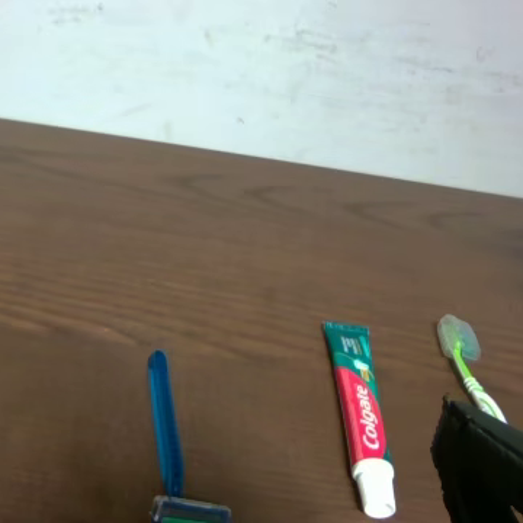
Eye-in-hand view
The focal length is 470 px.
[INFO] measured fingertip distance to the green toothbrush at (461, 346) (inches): 12.5
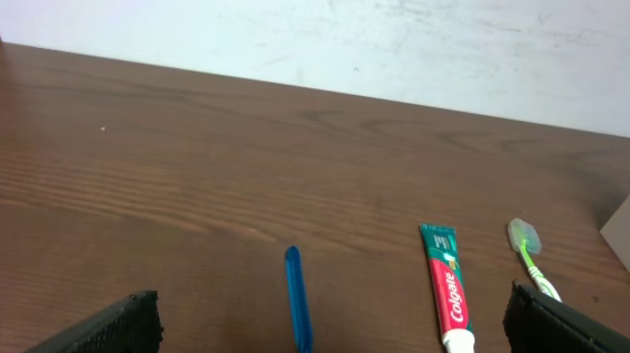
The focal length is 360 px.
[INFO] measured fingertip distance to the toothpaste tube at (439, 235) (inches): 10.5
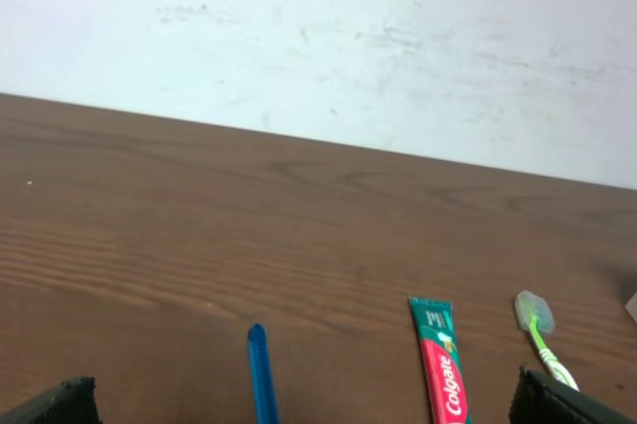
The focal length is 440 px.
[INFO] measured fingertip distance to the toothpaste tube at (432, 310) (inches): 10.5
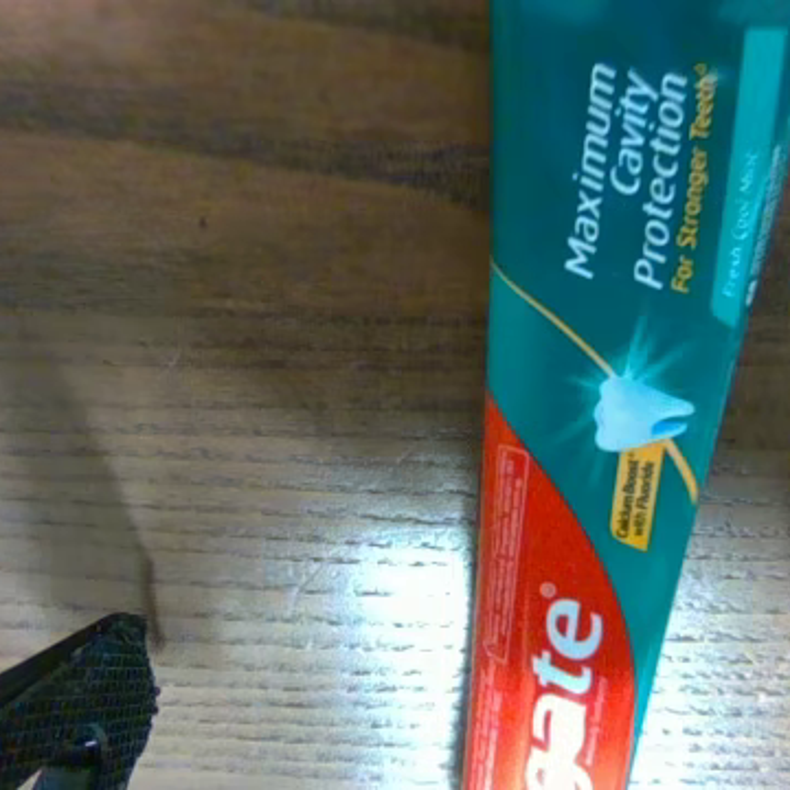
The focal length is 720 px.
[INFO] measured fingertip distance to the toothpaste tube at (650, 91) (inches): 2.8
